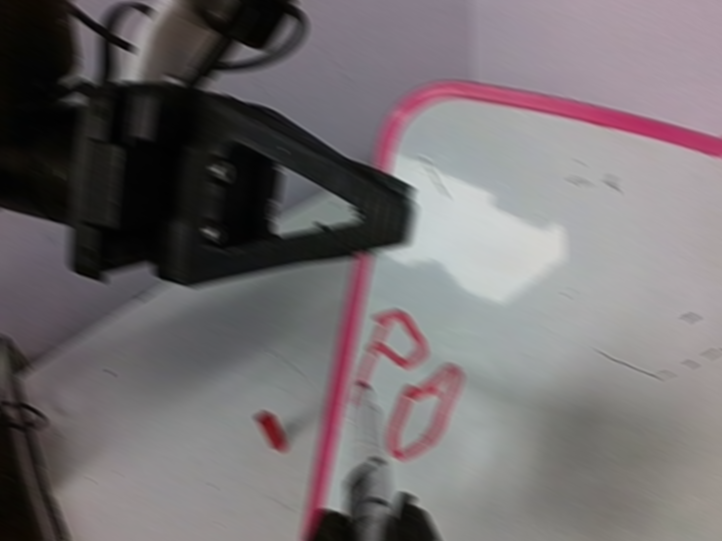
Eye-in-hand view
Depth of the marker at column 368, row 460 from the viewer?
Roughly 9.9 cm from the viewpoint.
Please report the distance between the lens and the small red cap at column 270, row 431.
About 35.5 cm.
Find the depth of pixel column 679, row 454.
The camera is 13.2 cm from pixel column 679, row 454.
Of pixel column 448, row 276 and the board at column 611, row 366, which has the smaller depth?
The board at column 611, row 366 is closest.
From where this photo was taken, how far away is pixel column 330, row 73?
Close to 58.8 cm.
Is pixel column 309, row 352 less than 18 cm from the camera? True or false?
False.
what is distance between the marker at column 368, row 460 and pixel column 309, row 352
Somewhere around 35.2 cm.
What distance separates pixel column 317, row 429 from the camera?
It's about 38.3 cm away.
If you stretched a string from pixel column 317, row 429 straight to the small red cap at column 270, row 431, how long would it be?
approx 4.4 cm
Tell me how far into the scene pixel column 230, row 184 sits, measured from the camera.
Approximately 16.6 cm.
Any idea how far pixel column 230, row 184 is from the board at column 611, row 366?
13.9 cm or so.
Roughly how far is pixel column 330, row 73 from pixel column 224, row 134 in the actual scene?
47.6 cm or so.
